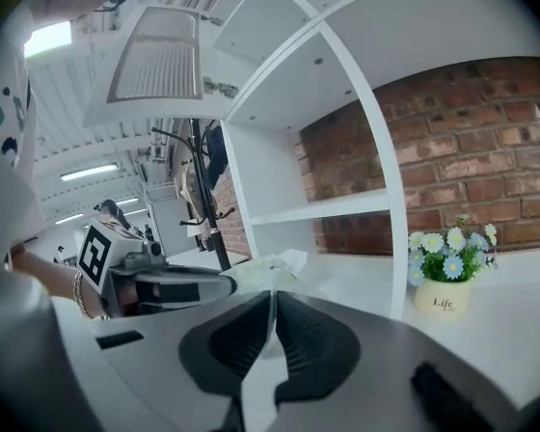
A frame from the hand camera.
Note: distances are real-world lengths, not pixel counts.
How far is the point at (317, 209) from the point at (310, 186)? around 376 millimeters
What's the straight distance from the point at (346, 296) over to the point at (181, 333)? around 389 millimeters
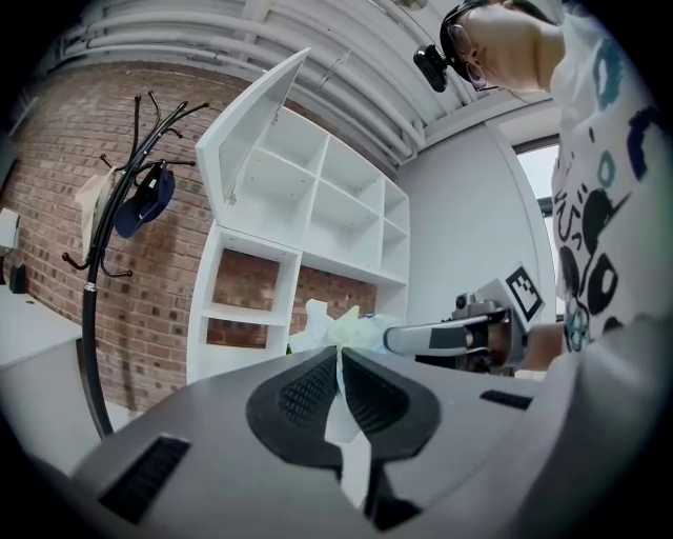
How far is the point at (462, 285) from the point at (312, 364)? around 1229 millimeters
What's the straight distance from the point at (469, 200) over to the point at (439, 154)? around 671 millimeters
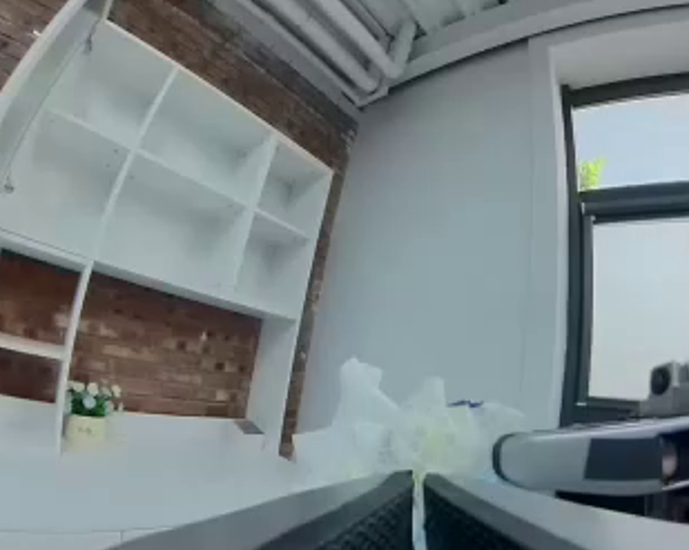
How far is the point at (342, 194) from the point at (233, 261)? around 948 millimeters
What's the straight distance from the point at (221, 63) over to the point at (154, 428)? around 1547 millimeters
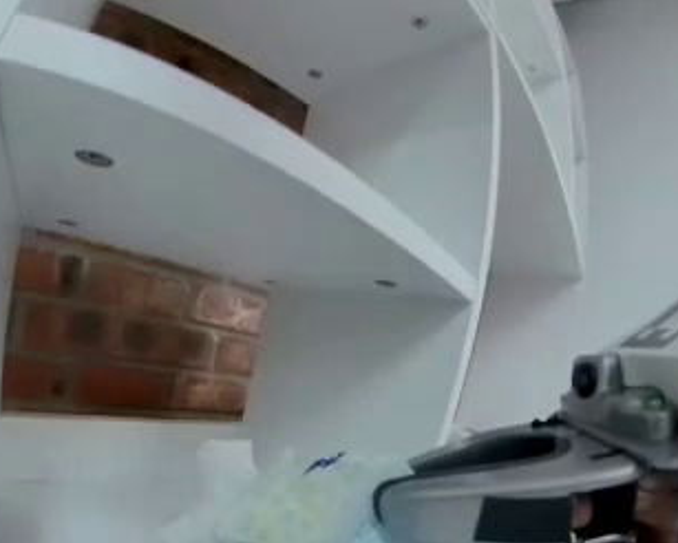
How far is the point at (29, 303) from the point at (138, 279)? around 124 millimeters
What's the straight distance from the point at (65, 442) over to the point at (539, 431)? around 361 millimeters
